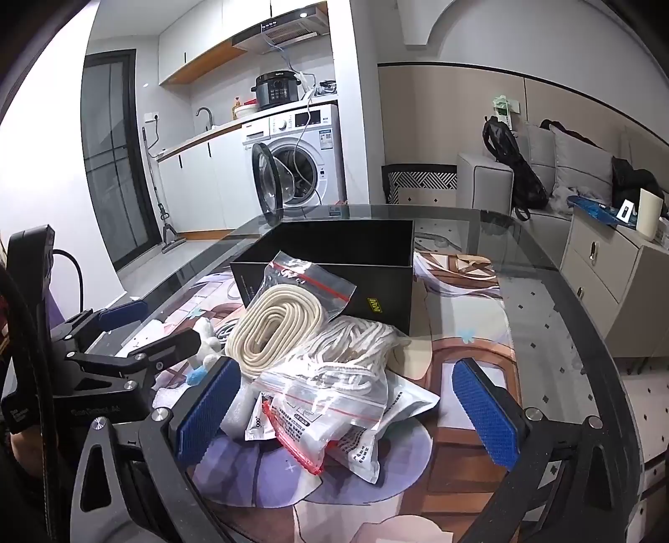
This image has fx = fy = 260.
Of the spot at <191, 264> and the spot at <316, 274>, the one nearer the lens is the spot at <316, 274>.
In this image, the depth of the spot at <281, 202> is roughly 45 inches.
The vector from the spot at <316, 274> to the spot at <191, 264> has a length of 15 inches.
